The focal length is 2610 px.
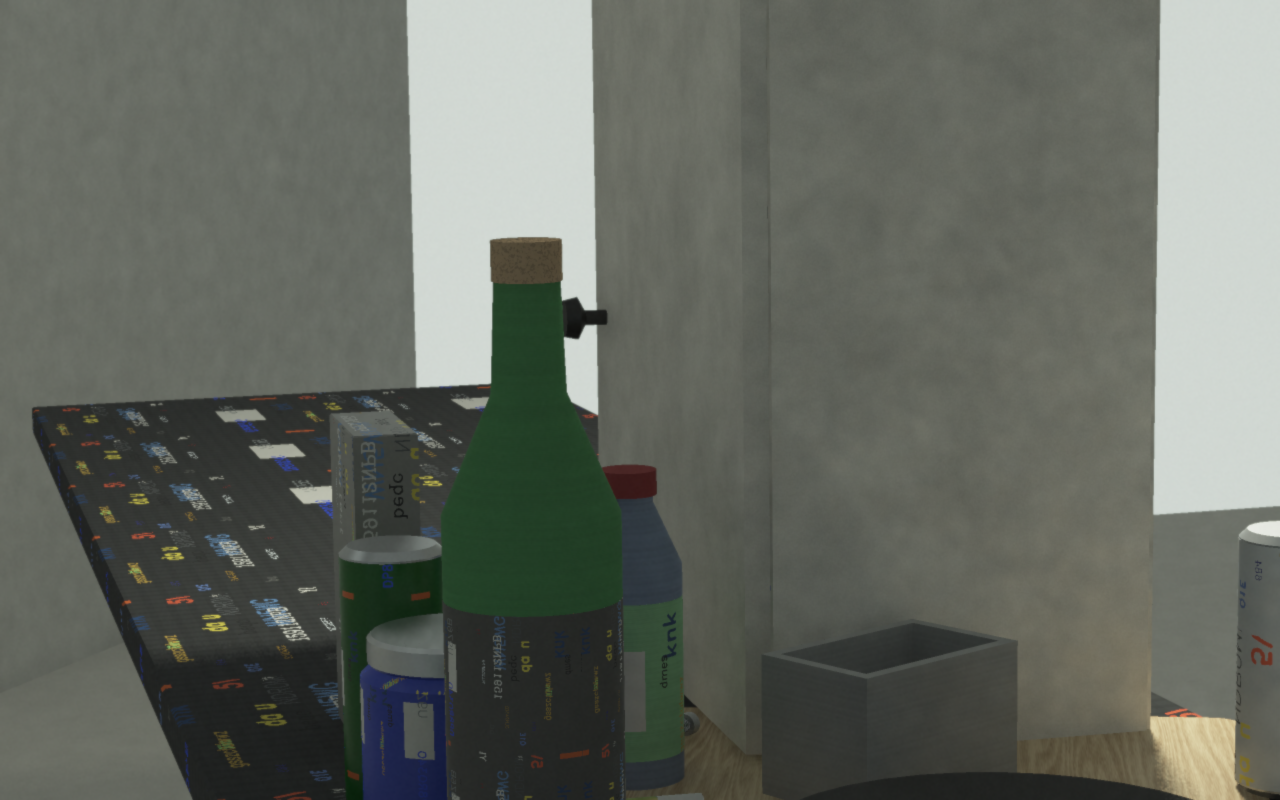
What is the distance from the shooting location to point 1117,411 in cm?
141.3

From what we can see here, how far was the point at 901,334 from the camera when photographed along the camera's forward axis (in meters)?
1.379

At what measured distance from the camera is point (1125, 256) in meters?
1.402

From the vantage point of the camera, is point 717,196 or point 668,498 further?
point 668,498

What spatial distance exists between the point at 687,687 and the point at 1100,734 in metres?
0.240

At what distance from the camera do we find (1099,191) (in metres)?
1.394

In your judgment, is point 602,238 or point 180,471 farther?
point 180,471

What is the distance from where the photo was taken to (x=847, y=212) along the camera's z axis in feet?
4.472

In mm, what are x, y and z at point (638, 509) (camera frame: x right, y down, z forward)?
(-1, 56, 1335)

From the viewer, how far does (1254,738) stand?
51.54 inches

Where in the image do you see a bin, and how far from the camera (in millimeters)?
(887, 708), 1280 millimeters

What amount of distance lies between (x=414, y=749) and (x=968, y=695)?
0.296 meters

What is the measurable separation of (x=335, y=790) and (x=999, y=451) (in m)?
0.395

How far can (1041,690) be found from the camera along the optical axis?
1424 millimetres

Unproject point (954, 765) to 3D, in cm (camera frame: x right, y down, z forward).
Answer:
(15.9, 18.5, 131.9)

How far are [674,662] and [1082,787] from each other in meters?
0.218

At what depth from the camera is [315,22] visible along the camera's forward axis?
231.22 inches

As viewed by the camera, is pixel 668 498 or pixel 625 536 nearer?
pixel 625 536
